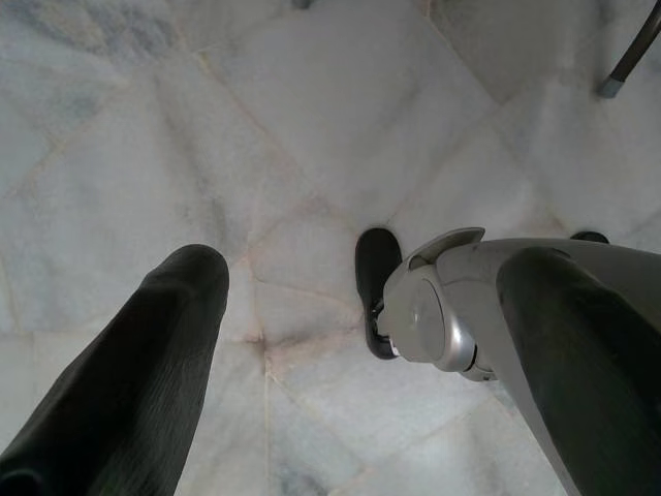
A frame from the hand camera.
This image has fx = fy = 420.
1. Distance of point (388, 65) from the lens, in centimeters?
60 centimeters
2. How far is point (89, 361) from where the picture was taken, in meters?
0.06 meters
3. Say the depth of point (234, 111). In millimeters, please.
596 millimeters
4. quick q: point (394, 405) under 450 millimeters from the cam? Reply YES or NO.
NO
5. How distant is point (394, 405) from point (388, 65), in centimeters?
49 centimeters
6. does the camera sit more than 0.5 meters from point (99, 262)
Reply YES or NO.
YES
